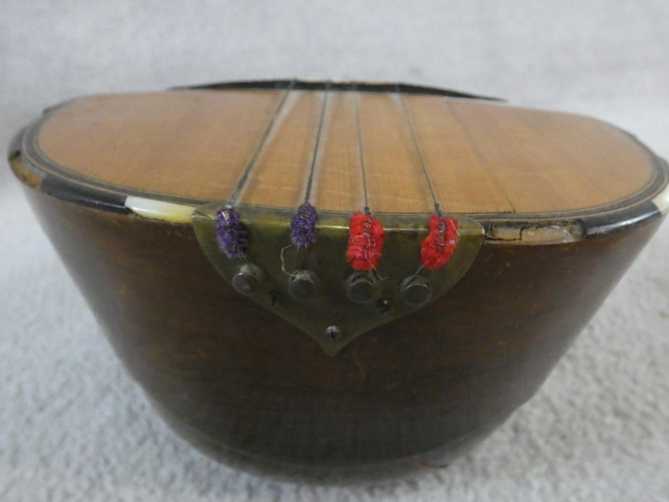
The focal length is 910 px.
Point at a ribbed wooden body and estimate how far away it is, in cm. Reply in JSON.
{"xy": [314, 390], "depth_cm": 24.7}
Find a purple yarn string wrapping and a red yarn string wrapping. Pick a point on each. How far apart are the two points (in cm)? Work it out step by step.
Purple yarn string wrapping: pixel (231, 234), depth ~ 20.8 cm
Red yarn string wrapping: pixel (365, 242), depth ~ 20.3 cm
Offset across the image ~ 3.1 cm
Depth offset = 20.8 - 20.3 = 0.5 cm
Total distance = sqrt(offset across the image**2 + depth offset**2) = sqrt(3.1**2 + 0.5**2) = 3.1 cm
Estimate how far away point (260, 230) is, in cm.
20.9
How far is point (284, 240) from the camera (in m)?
0.210
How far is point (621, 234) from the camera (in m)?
0.225
